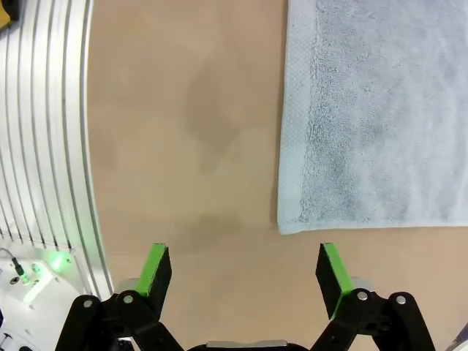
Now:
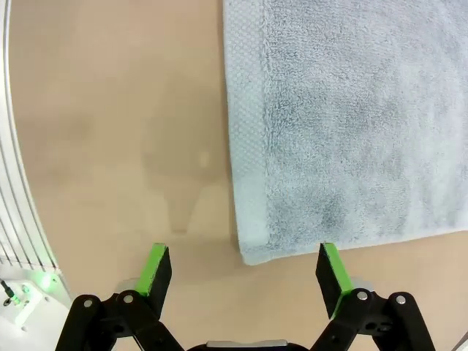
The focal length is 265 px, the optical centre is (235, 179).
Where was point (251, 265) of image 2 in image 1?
[284, 234]
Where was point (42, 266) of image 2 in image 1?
[56, 246]
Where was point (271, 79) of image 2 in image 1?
[317, 85]
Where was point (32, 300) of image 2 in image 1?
[42, 279]
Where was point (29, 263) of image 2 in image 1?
[43, 242]
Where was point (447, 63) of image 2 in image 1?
[445, 85]
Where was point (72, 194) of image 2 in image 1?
[137, 161]
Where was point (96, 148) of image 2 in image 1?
[171, 123]
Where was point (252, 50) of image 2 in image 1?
[305, 63]
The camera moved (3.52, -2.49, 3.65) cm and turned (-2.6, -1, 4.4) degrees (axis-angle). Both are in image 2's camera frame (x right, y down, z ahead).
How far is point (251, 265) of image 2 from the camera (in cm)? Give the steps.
Same point in image 1: (284, 234)
Lens distortion: small
Without the rotation = (284, 234) rotated by (2.6, 1, -4.4) degrees = (292, 218)
Parallax in y = 218 - 265 = -47 px
Pixels from centre = 218 - 179 = 39 px
Depth = (focal length * move down - pixels from centre * move ahead) / parallax = (265 * (-2.49) - 39 * 3.65) / (-47) = (-659.85 - 142.35) / (-47) = -802.2 / (-47) = 17.1 cm
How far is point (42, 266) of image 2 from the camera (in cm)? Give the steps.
Same point in image 1: (56, 246)
Lens distortion: too large to triangulate
Depth: about 33.7 cm
